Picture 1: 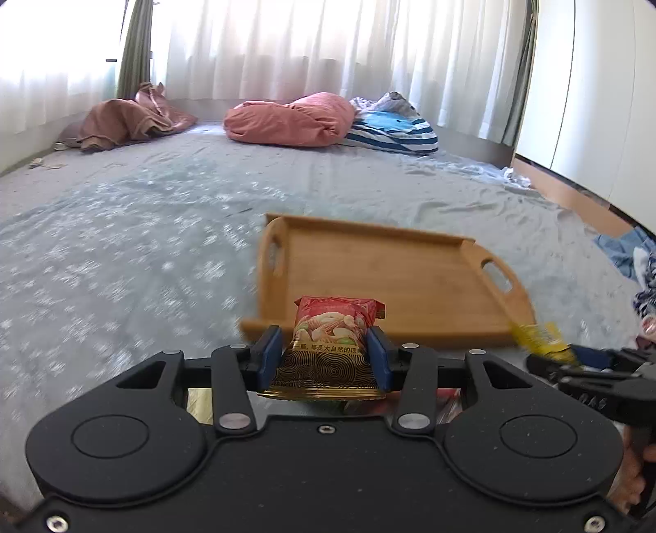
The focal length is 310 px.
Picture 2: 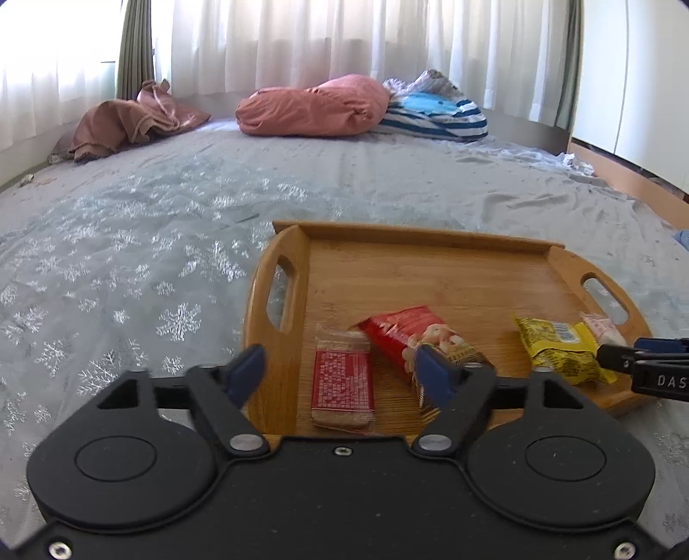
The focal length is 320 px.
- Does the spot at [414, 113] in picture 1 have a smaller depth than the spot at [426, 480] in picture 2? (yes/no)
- no
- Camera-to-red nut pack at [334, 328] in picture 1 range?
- 0.15m
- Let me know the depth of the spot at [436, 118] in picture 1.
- 1.57m
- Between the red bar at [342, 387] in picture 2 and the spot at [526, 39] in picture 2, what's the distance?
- 1.86m
